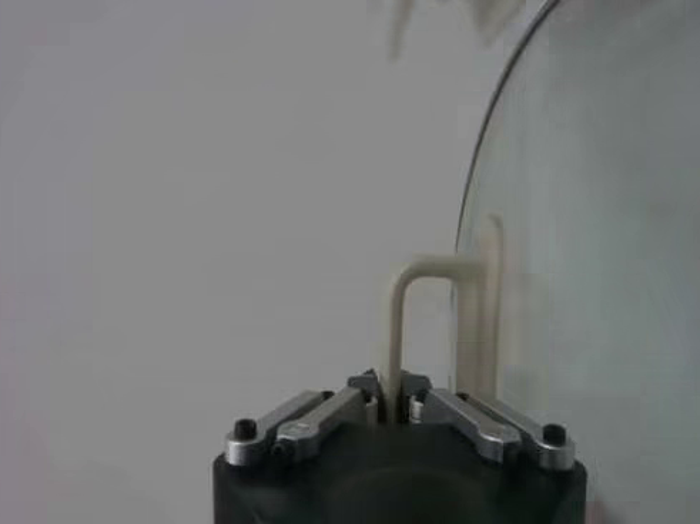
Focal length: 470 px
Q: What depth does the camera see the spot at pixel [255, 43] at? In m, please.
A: 0.539
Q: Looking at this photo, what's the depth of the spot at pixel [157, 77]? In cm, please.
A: 55.0
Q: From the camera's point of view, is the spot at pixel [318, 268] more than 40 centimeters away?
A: yes
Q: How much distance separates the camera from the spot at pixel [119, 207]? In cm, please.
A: 55.7
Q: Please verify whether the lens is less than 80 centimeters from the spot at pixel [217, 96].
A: yes
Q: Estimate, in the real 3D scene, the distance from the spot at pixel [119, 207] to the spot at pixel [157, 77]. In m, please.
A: 0.156
